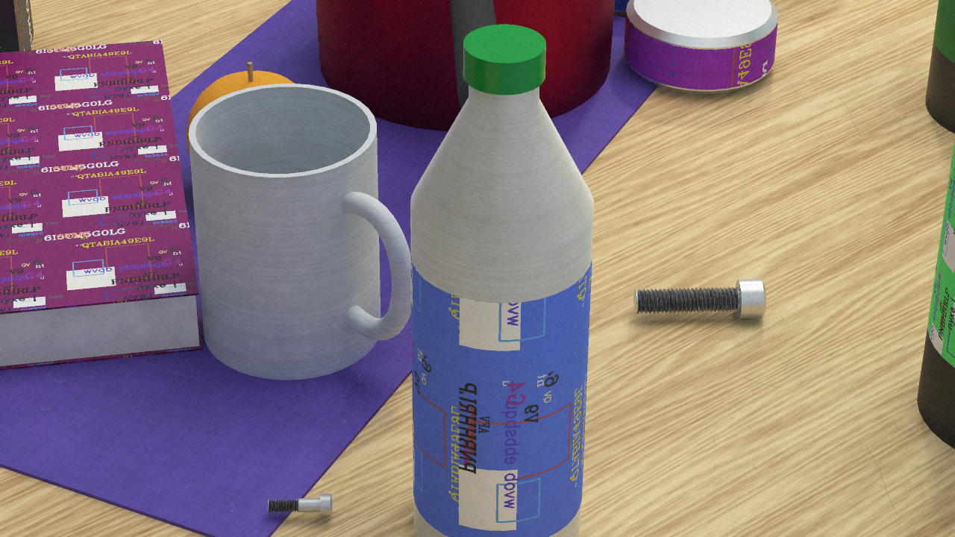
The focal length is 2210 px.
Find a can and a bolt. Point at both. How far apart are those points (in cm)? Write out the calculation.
Can: at (700, 42), depth ≈ 120.3 cm
Bolt: at (706, 300), depth ≈ 103.6 cm
Offset across the image ≈ 13.9 cm
Depth offset = 120.3 − 103.6 = 16.7 cm
Straight-line distance = √(offset across the image² + depth offset²) = √(13.9² + 16.7²) = 21.7 cm
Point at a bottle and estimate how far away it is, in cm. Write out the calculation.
Location: (500, 308)
Opposite edges: (411, 280), (590, 280)
Apparent size = 590 − 411 = 179 px
Physical size ≈ 6.8 cm
Depth = focal length × physical size ÷ apparent size = 2210 × 6.8 ÷ 179 = 84.0 cm
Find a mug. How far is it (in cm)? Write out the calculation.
Location: (292, 232)
Opposite edges: (290, 83), (313, 378)
Apparent size = √((313 − 290)² + (378 − 83)²) = 296 px
Physical size ≈ 13.5 cm
Depth = focal length × physical size ÷ apparent size = 2210 × 13.5 ÷ 296 = 100.8 cm
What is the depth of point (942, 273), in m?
0.940
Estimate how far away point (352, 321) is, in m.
0.989
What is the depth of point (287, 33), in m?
1.279
